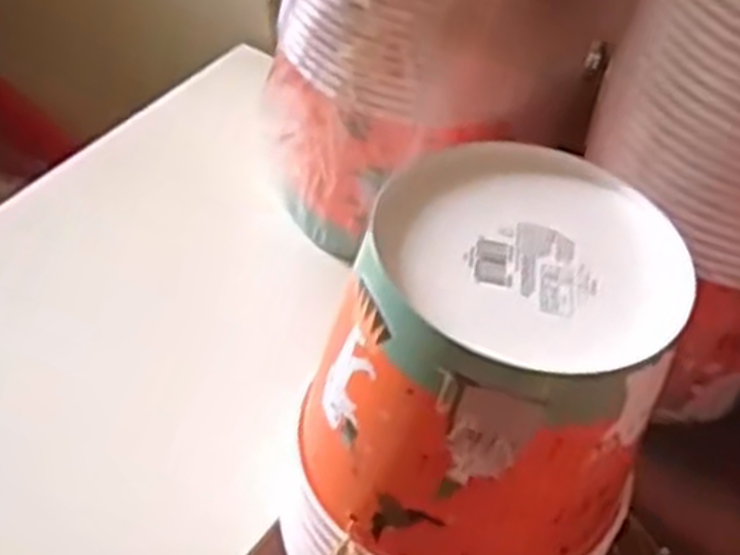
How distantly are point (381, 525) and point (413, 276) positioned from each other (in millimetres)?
115

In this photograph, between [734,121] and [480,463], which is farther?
[734,121]

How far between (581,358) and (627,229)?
83mm

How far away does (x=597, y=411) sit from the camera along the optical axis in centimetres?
40.2

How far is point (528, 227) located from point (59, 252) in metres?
0.380

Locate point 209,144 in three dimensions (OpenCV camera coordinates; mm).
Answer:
(-122, -101, 797)

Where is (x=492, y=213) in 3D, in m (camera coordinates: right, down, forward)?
(0.052, -0.027, 0.453)

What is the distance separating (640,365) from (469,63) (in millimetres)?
210

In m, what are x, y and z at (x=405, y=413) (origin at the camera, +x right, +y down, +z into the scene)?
(0.014, 0.054, 0.418)

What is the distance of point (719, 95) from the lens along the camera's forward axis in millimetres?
484

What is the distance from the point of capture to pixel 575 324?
0.412 metres

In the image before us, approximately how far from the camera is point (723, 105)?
0.486 metres

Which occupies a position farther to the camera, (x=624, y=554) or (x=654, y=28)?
(x=624, y=554)

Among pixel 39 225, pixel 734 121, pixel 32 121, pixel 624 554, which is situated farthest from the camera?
pixel 32 121

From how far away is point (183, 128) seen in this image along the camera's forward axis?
79.1 centimetres

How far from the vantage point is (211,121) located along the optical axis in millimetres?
806

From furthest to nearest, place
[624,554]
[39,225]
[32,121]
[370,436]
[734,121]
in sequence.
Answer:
[32,121], [39,225], [624,554], [734,121], [370,436]

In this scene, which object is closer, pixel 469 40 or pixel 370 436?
pixel 370 436

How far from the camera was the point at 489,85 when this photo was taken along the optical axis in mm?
564

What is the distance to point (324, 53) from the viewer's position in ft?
1.964

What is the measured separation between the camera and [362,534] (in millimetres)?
461

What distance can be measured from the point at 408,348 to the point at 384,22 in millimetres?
225

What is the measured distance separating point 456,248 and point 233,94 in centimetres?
43.6
